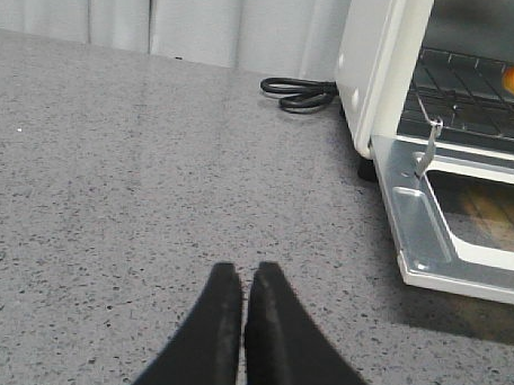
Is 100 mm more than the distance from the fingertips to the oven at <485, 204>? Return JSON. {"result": false}
